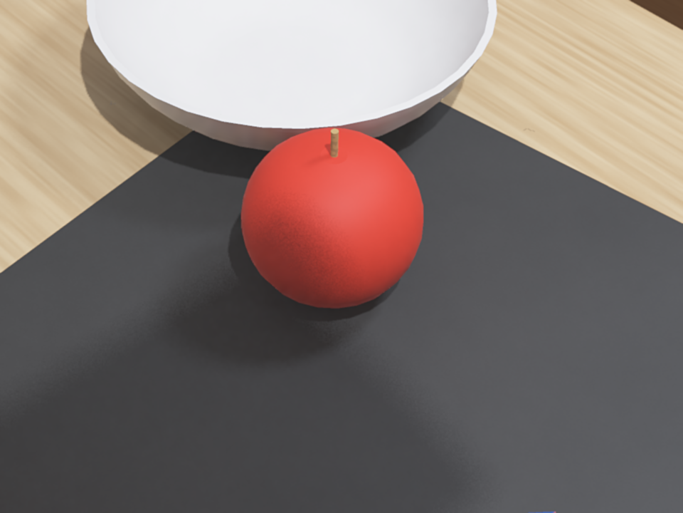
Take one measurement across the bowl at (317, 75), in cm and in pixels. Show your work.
Actual size ≈ 12.6 cm
Edge pixels: (119, 75), (465, 75)
Apparent size = 465 − 119 = 346 px
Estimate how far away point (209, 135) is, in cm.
50.2
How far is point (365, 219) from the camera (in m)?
0.44
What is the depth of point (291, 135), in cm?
48.4
